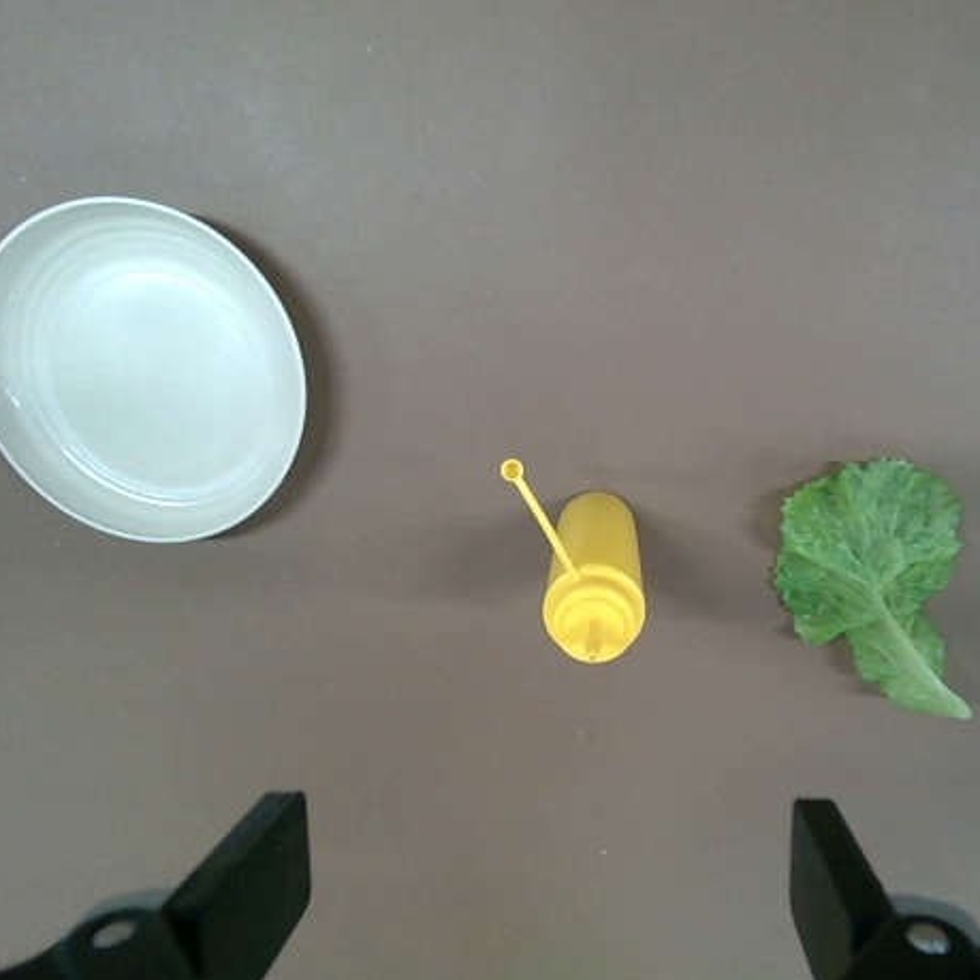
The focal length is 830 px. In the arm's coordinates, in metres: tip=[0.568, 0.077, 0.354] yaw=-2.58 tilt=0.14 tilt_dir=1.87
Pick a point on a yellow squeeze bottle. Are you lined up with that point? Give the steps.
Yellow squeeze bottle: at (594, 592)
Going straight down, the gripper lands at: (609, 469)
Gap right in the image ≈ -0.002 m
Gap up in the image ≈ -0.028 m
Image right, in the arm's axes = (cos(yaw), sin(yaw)) = (cos(-2.58), sin(-2.58)) = (-0.846, -0.533)
Image up, in the arm's axes = (-sin(yaw), cos(yaw)) = (0.533, -0.846)
Move = gap right · image right + gap up · image up = -0.002 · (-0.846, -0.533) + (-0.028) · (0.533, -0.846) = (-0.013, 0.025) m
Target = tip + move = (0.568, 0.077) + (-0.013, 0.025) = (0.555, 0.102) m
Length of the move = √((-0.013)² + 0.025²) = 0.028 m
Lined up (within 0.02 m)? 0.028 ≥ 0.02, so no
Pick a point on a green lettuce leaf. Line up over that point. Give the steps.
Green lettuce leaf: at (870, 532)
Going straight down, the gripper lands at: (609, 469)
Gap right in the image ≈ 0.157 m
Gap up in the image ≈ -0.036 m
Image right, in the arm's axes = (cos(yaw), sin(yaw)) = (cos(-2.58), sin(-2.58)) = (-0.846, -0.533)
Image up, in the arm's axes = (-sin(yaw), cos(yaw)) = (0.533, -0.846)
Move = gap right · image right + gap up · image up = 0.157 · (-0.846, -0.533) + (-0.036) · (0.533, -0.846) = (-0.152, -0.053) m
Target = tip + move = (0.568, 0.077) + (-0.152, -0.053) = (0.416, 0.024) m
Length of the move = √((-0.152)² + (-0.053)²) = 0.161 m
Lined up before moving (within 0.02 m)? 0.161 ≥ 0.02, so no
